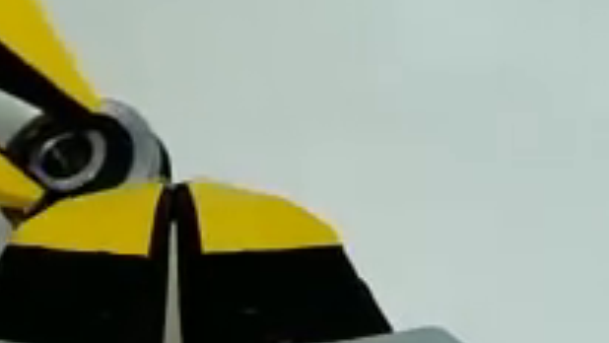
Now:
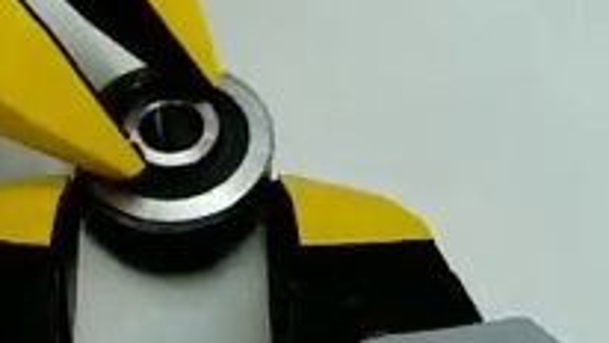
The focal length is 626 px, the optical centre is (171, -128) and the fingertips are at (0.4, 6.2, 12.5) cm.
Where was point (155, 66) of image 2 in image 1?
[48, 110]
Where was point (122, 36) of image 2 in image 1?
[17, 91]
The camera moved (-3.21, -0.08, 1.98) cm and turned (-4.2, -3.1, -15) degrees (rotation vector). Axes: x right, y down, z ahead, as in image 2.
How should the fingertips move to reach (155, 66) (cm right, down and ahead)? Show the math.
Same point in image 1: (48, 110)
Lens distortion: too large to triangulate
Depth by eye ≈ 13.3 cm
Right of the camera ≈ -0.4 cm
Down from the camera ≈ 4.3 cm
From the fingertips = (right, down, depth) − fingertips = (-0.4, 4.3, 13.3) − (0.4, 6.2, 12.5) = (-0.8, -1.9, 0.8) cm
If I closed now, would that point be between the fingertips? no
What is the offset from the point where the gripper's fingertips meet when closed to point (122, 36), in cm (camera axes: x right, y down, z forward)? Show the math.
Same point in image 1: (17, 91)
Lens distortion: too large to triangulate
Depth by eye ≈ 13.4 cm
Right of the camera = (x − centre x) × depth / focal length = (122 − 171) × 13.4 / 626 = -1.0 cm
Down from the camera = (y − centre y) × depth / focal length = (36 − (-128)) × 13.4 / 626 = 3.5 cm
From the fingertips = (right, down, depth) − fingertips = (-1.0, 3.5, 13.4) − (0.4, 6.2, 12.5) = (-1.4, -2.7, 0.9) cm
If I closed now, would that point be between the fingertips? no
